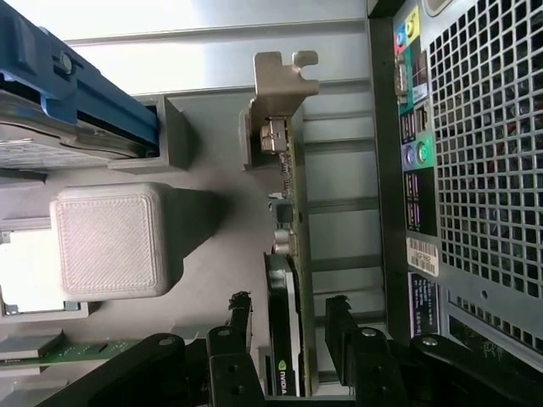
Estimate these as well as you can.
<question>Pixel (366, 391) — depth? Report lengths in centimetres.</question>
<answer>Close to 7.5 centimetres.</answer>
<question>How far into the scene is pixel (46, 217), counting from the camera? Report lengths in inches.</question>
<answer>Pixel (46, 217) sits about 8.1 inches away.</answer>
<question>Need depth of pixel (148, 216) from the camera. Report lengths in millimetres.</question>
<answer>Roughly 79 millimetres from the viewpoint.</answer>
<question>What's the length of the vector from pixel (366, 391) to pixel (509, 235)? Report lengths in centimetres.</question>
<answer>Around 8.9 centimetres.</answer>
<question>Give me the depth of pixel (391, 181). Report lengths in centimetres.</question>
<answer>I'd estimate 20.9 centimetres.</answer>
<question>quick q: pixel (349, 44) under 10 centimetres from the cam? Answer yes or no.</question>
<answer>No.</answer>
